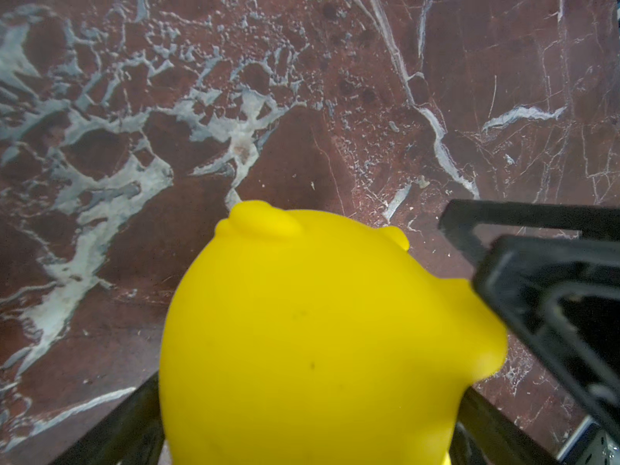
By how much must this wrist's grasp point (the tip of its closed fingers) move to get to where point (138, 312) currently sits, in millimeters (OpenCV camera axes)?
(-86, -11, 37)

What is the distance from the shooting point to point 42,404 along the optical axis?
0.392 ft

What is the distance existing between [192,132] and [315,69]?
3.30 inches

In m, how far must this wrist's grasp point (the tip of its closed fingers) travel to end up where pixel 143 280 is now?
0.095

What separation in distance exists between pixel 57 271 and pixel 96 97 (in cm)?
7.8

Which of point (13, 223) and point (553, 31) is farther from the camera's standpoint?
point (553, 31)

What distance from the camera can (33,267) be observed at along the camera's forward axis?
0.114 meters

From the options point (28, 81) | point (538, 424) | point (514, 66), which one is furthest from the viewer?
point (538, 424)

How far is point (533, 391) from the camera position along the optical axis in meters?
0.294

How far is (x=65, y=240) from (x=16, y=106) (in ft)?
0.185

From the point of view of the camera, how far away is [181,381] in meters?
0.062

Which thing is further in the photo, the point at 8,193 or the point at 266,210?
the point at 8,193

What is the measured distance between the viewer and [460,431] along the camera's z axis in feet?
0.272

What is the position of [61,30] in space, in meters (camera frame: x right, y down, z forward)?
(-0.110, -0.084, 0.111)

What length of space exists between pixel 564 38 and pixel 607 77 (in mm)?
95

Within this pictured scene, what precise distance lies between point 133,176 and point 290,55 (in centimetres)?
10.9

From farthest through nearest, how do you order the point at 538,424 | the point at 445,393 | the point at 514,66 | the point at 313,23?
1. the point at 538,424
2. the point at 514,66
3. the point at 313,23
4. the point at 445,393

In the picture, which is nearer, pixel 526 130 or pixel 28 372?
pixel 28 372

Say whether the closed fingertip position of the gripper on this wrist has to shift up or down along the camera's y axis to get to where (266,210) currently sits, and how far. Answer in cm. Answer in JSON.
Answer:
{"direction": "up", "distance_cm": 5.6}

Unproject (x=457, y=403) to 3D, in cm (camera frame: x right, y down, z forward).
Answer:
(4.1, 4.5, 7.4)

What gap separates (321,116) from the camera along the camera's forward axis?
166 mm

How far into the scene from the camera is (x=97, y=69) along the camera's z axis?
0.118 metres

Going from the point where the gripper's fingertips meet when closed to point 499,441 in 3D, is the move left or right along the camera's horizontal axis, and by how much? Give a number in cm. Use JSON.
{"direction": "right", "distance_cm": 5.0}

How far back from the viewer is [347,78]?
171mm

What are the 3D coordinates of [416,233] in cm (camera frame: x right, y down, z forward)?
(8.3, 0.1, 20.6)

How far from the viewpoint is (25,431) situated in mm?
118

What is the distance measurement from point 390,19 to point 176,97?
152mm
